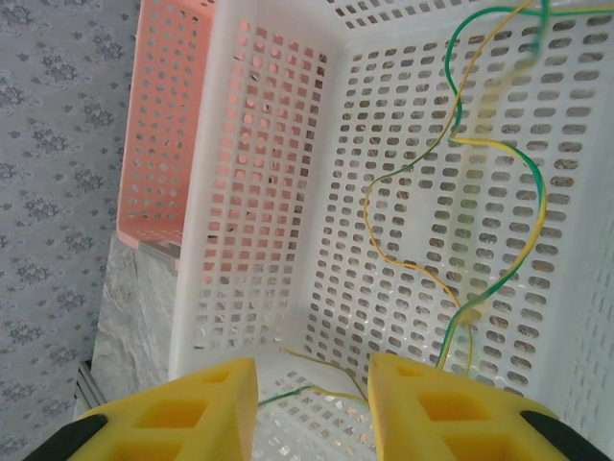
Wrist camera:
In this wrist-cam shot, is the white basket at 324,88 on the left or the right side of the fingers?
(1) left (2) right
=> (2) right
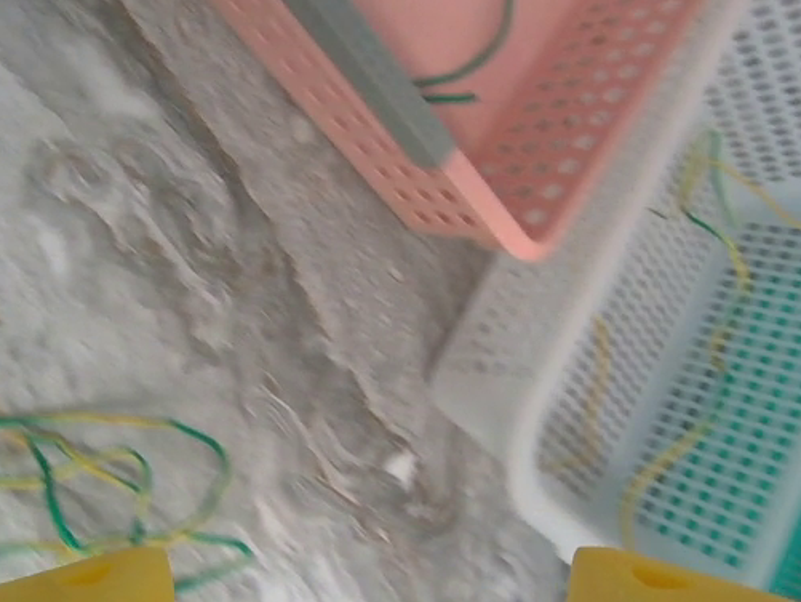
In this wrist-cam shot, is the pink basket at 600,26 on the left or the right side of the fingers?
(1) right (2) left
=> (1) right
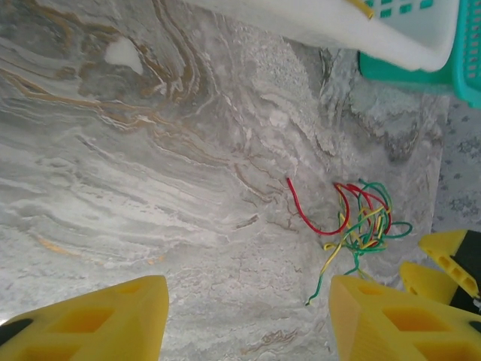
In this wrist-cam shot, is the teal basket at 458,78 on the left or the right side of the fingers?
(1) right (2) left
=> (1) right
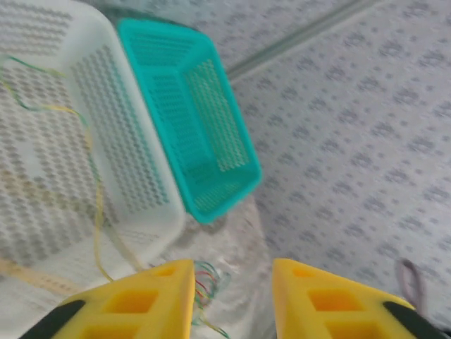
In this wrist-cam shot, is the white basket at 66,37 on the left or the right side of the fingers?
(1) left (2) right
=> (1) left
